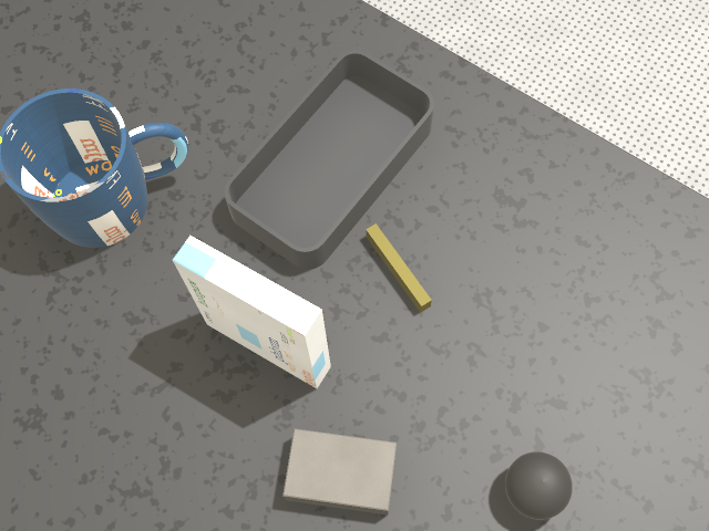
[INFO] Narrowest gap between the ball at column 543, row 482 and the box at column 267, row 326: 5.5 inches
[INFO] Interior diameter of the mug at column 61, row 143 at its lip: 3.2 inches
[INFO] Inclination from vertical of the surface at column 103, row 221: 4°
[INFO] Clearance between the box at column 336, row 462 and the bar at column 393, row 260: 3.9 inches
